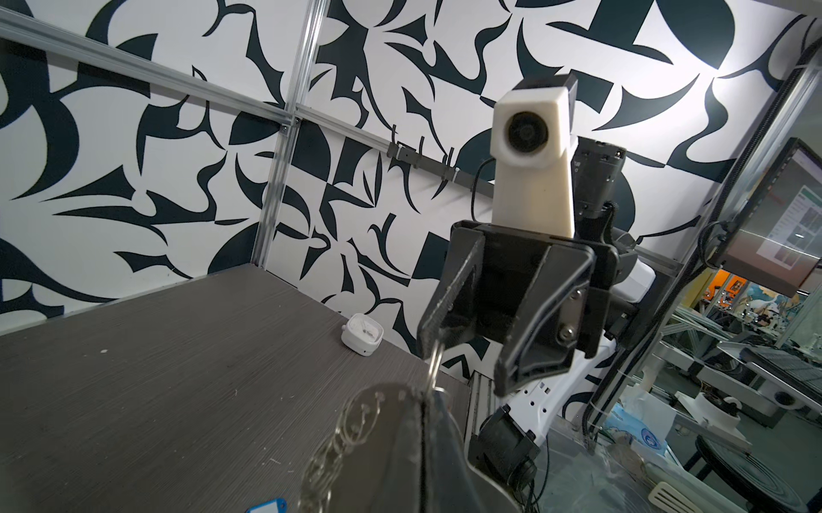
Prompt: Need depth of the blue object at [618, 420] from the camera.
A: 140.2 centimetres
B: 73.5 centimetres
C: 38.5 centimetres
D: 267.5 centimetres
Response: B

